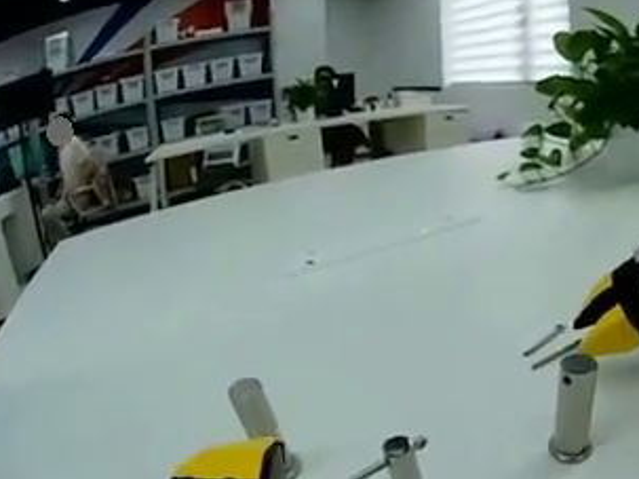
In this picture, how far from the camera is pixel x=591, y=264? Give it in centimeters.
About 41.2cm.
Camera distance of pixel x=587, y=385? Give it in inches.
About 7.1in.
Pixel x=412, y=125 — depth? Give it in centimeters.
About 341.6cm.
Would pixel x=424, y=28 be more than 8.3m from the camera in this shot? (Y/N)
N.
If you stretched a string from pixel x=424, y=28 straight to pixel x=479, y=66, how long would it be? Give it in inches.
About 43.2in.
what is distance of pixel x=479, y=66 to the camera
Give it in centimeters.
About 367.5cm.
